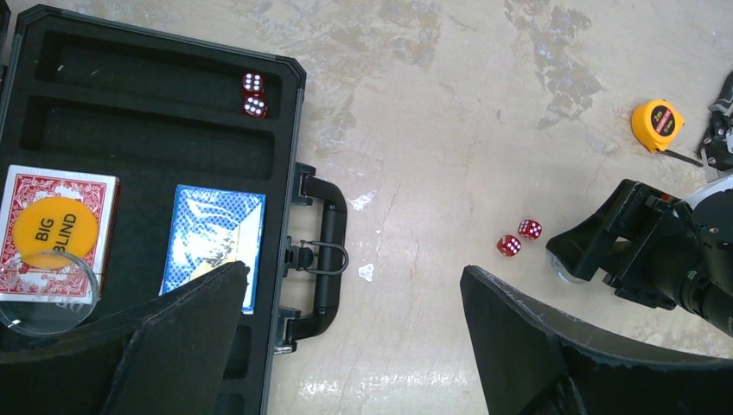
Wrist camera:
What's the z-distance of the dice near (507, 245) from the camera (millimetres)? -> 398
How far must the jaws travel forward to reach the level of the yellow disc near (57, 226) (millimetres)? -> 81
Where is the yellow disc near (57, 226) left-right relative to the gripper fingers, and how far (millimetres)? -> left: 210
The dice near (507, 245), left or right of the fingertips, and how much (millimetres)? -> right: 153
